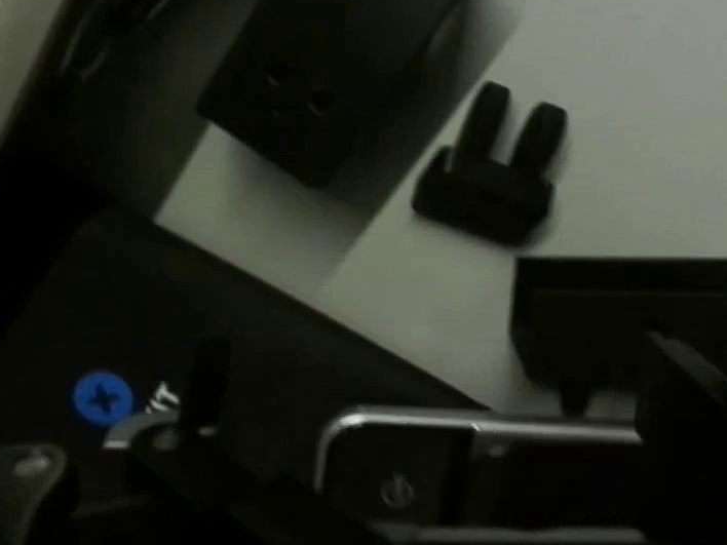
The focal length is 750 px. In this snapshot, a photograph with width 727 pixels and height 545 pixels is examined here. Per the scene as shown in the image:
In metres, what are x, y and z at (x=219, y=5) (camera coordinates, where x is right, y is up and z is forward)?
(-0.048, 0.088, 0.244)

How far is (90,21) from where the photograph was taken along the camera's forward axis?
214mm

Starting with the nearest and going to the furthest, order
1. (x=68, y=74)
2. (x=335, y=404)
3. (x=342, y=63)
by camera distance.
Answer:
(x=342, y=63)
(x=68, y=74)
(x=335, y=404)

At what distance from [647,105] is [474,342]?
0.337 ft

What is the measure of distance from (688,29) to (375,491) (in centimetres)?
18.4

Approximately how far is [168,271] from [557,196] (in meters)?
0.137

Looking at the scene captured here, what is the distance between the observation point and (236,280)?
0.268 meters

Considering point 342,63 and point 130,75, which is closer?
point 342,63

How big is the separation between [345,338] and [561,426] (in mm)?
82

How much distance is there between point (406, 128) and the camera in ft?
0.849

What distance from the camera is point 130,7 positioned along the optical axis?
0.787ft

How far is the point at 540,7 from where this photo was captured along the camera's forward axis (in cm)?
24.5

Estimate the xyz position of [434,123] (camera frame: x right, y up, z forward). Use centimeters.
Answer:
(2.4, 5.1, 25.8)

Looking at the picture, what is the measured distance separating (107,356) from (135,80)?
3.79 inches

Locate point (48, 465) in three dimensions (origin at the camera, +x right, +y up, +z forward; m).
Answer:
(-0.044, -0.027, 0.103)

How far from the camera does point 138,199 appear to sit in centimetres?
26.9

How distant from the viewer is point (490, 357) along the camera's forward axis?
0.294 meters

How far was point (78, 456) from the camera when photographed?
0.269 m

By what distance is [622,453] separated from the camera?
268mm

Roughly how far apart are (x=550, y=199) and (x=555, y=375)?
58mm

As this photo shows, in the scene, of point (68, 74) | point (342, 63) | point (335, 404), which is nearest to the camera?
point (342, 63)

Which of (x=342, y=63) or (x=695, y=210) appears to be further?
(x=695, y=210)

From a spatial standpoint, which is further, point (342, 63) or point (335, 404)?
point (335, 404)
